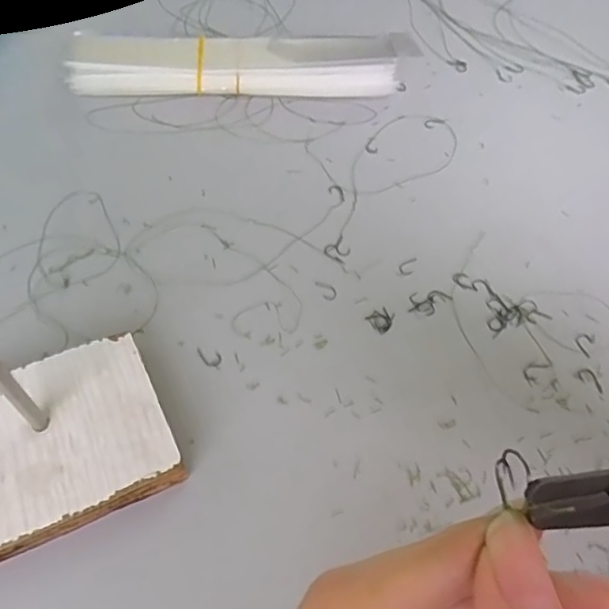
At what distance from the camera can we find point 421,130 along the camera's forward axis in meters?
0.356

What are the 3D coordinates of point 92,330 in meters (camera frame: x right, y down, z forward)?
(-0.101, 0.013, 0.268)

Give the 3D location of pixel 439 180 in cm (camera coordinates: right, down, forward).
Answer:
(8.1, -7.4, 33.4)

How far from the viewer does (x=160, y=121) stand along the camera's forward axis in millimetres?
348

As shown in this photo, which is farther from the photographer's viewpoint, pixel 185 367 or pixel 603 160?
pixel 603 160

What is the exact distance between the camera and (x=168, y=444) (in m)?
0.220

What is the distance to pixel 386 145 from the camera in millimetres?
347

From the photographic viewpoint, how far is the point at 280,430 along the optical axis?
24.6cm

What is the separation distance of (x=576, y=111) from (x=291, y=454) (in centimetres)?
30.4

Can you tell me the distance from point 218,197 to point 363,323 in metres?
0.112

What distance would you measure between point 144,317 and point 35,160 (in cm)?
13.1

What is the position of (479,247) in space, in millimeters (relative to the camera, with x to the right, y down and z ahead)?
(95, -31, 304)

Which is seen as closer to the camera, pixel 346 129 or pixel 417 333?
pixel 417 333

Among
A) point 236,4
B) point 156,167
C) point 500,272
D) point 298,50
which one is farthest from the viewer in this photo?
point 236,4

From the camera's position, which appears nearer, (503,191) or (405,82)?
(503,191)

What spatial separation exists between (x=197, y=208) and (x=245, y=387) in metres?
0.112

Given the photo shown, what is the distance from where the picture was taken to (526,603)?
95 millimetres

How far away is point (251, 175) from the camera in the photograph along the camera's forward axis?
12.89 inches

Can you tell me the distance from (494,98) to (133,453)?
1.054 feet

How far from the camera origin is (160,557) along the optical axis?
0.224 meters

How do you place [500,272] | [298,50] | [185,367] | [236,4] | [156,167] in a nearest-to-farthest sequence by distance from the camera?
[185,367]
[500,272]
[156,167]
[298,50]
[236,4]

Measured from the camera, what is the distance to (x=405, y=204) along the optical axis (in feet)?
1.062

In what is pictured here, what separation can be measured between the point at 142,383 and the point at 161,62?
217 millimetres
